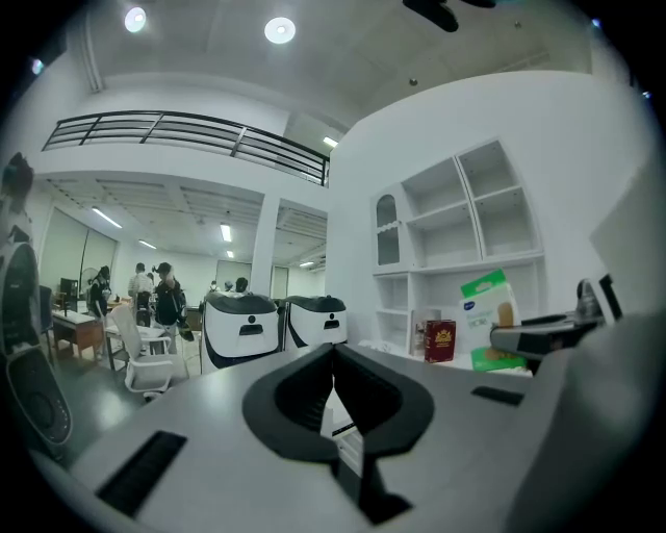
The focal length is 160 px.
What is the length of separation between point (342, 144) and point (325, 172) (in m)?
0.616

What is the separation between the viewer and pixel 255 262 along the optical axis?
5.884ft

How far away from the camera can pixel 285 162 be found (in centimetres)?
234.1

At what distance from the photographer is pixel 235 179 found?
169.7 cm

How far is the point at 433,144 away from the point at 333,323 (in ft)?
5.916

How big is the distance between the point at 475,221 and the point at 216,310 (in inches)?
61.67

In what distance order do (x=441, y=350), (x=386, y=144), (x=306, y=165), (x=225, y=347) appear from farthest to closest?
(x=306, y=165) → (x=386, y=144) → (x=225, y=347) → (x=441, y=350)

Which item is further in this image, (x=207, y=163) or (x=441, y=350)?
(x=207, y=163)

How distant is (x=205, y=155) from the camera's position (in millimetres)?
1457

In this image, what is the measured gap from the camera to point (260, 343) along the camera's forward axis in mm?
1009

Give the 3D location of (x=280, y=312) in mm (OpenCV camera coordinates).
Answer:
(-553, 493, 1577)

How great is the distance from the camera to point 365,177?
5.756ft

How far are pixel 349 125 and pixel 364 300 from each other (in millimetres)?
3994

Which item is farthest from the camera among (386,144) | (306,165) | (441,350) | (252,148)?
(306,165)

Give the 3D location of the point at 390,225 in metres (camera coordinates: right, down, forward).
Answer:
(0.402, -0.284, 1.038)

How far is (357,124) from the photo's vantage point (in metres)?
2.053

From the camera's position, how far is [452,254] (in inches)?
34.83

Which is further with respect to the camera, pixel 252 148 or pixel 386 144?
pixel 252 148

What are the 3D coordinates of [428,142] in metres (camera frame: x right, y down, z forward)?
(0.836, -1.092, 1.042)

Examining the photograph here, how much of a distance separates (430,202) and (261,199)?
205.7cm

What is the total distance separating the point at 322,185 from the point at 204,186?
1852mm

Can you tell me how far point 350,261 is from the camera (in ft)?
6.055
